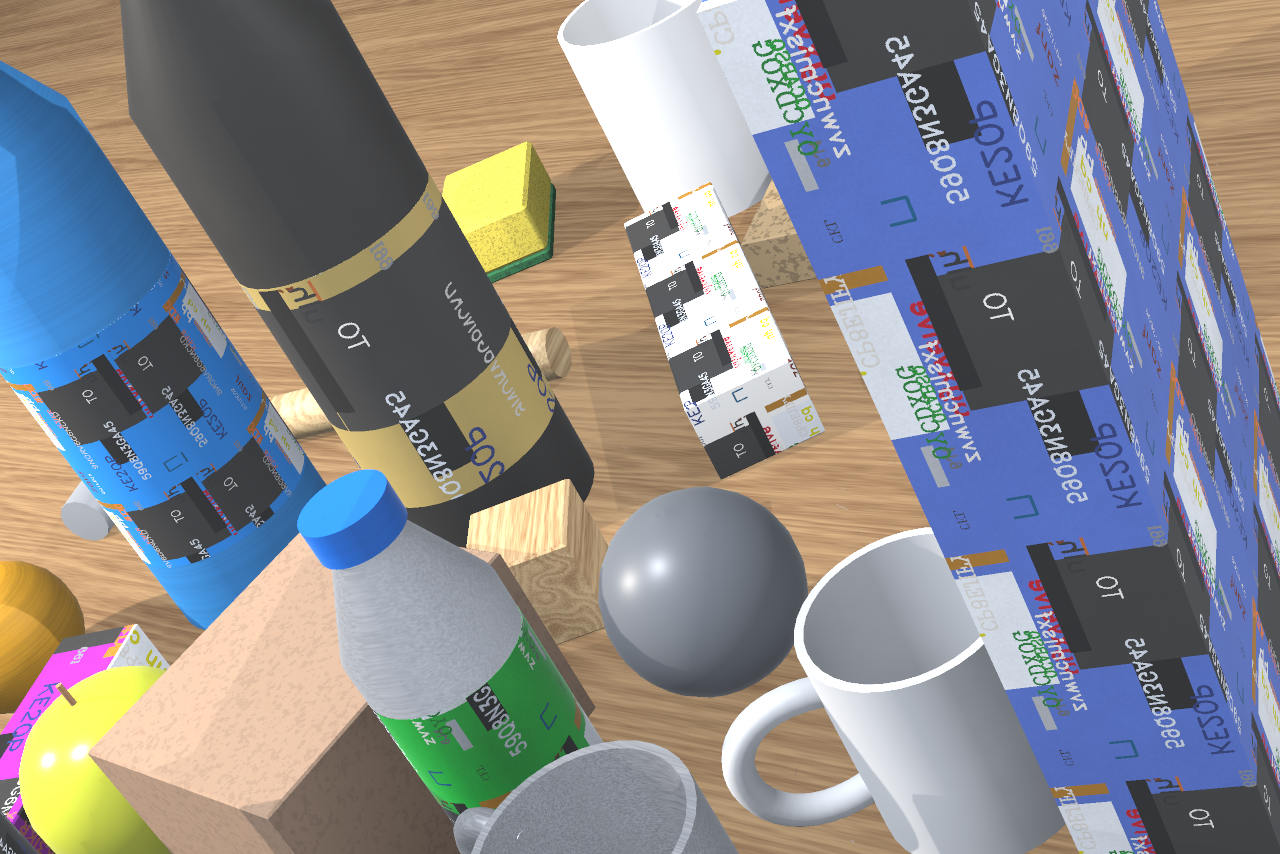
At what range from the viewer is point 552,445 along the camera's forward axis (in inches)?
30.53

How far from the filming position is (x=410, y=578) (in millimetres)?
543

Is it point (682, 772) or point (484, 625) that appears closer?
point (682, 772)

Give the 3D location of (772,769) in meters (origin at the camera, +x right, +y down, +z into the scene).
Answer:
(0.044, 0.114, 0.612)

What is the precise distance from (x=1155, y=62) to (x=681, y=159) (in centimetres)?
43.2

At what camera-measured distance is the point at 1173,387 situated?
455mm

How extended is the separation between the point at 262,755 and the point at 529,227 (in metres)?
0.446

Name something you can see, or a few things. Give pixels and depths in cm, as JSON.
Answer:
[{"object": "box", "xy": [720, 334], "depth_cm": 77.4}, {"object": "block", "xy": [548, 555], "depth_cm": 69.2}]

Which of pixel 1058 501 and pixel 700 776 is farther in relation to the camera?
pixel 700 776

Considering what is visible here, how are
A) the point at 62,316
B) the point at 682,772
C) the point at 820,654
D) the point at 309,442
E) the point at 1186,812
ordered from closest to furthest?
the point at 1186,812
the point at 682,772
the point at 820,654
the point at 62,316
the point at 309,442

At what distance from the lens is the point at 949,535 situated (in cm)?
43.1

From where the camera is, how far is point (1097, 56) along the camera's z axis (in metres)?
0.445

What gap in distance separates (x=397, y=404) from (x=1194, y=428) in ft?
1.168

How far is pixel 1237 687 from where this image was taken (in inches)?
18.03

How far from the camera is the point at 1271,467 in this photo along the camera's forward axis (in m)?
0.570

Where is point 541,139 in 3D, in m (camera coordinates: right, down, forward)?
(-0.061, -0.179, 1.141)

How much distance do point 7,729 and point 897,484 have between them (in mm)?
386

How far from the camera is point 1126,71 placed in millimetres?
475
